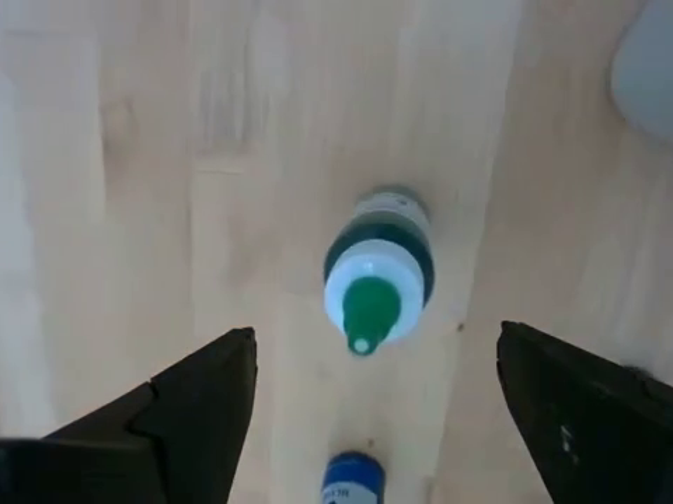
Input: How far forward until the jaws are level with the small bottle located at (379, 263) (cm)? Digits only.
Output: 1.6
